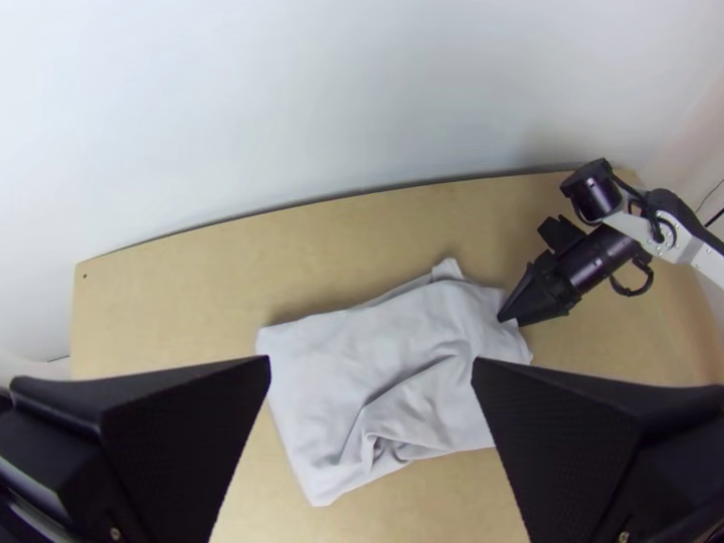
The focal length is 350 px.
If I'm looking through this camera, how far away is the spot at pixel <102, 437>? about 3.9 cm
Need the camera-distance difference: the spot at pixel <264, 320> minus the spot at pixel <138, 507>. about 36.6 cm
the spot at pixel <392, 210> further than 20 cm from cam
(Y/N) Y
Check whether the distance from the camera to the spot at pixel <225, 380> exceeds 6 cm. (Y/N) Y
